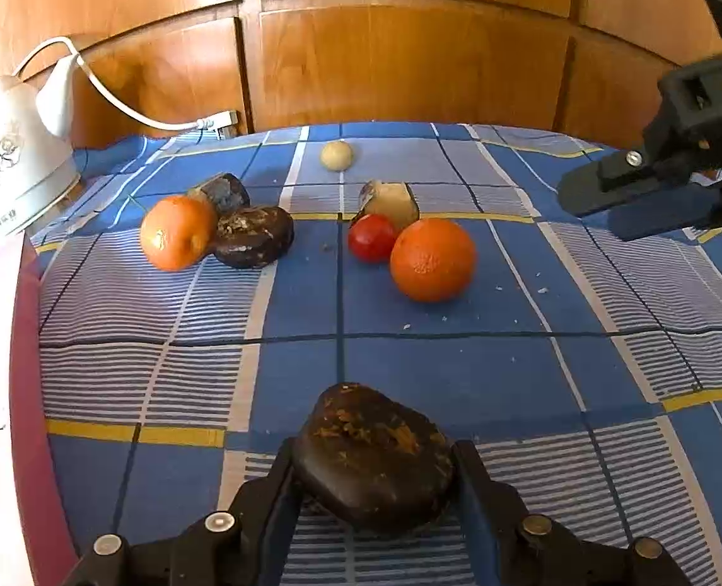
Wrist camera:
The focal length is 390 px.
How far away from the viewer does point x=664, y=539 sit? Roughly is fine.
roughly 8 cm
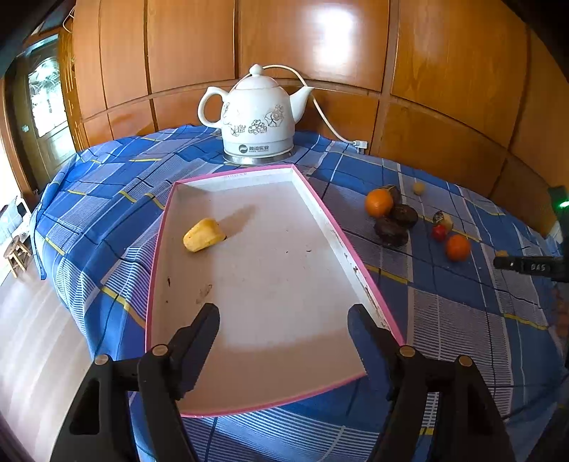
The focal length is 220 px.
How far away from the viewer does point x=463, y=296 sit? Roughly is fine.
roughly 20 cm
